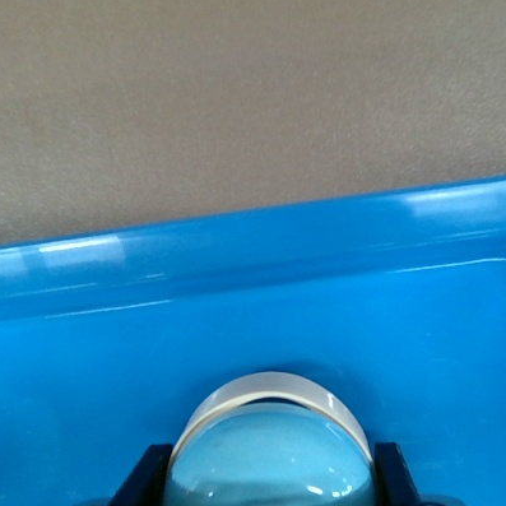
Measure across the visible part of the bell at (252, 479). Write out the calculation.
Actual size ≈ 5.3 cm
Edge pixels: (166, 479), (374, 479)
Size in the image = 374 - 166 = 208 px
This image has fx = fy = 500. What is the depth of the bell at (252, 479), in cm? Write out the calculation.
Depth = focal length × actual size / size in the image = 500 × 5.3 / 208 = 12.7 cm
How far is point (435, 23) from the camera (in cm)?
14.3
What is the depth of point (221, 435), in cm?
12.3
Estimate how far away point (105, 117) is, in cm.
15.0
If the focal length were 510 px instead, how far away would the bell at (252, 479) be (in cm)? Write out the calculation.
Depth = focal length × actual size / size in the image = 510 × 5.3 / 208 = 13.0 cm
